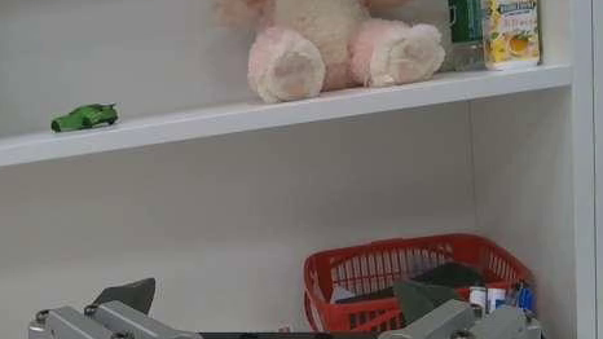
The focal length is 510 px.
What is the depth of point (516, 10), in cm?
48.3
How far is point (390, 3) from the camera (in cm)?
57.6
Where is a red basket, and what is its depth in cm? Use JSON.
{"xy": [366, 268], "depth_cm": 73.1}
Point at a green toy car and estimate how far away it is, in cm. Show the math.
Pixel: (89, 115)
Edge pixels: (52, 122), (116, 112)
Apparent size = sqrt((116 - 52)^2 + (122 - 112)^2) = 65 px
Physical size: about 7.5 cm
Depth = focal length * physical size / apparent size = 510 * 7.5 / 65 = 58.8 cm
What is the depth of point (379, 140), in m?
0.705
